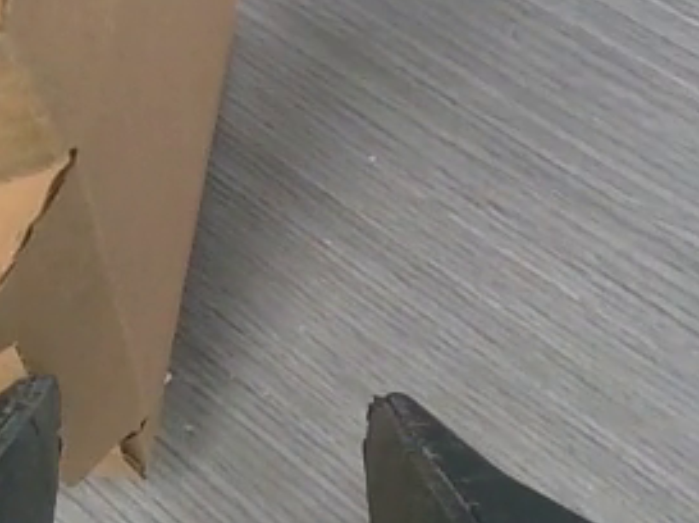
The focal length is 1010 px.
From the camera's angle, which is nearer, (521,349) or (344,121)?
(521,349)

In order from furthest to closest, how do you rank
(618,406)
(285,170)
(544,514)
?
1. (285,170)
2. (618,406)
3. (544,514)

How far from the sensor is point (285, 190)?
26.4 centimetres

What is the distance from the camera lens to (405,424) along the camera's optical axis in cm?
12.8

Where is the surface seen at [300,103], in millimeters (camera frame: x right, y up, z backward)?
(-14, 42, -271)

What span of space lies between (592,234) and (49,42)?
0.17 m

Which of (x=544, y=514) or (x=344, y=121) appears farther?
(x=344, y=121)

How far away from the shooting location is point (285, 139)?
268 mm

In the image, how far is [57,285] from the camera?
5.58 inches

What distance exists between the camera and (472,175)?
264 mm

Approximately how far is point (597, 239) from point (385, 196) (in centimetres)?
5.4

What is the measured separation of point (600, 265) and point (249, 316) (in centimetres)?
8.7

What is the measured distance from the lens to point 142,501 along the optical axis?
239 mm

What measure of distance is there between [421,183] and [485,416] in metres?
0.06

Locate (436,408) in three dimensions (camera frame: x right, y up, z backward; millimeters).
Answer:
(20, -36, -245)

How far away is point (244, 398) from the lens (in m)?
0.25

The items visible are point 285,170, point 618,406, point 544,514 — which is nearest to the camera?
point 544,514

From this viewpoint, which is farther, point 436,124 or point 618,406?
point 436,124

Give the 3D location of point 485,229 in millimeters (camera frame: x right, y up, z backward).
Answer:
(33, 8, -259)

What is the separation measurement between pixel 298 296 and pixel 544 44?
0.309 ft

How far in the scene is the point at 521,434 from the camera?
0.796 feet

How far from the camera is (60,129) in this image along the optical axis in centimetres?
12.2

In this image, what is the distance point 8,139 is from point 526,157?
17.0 centimetres
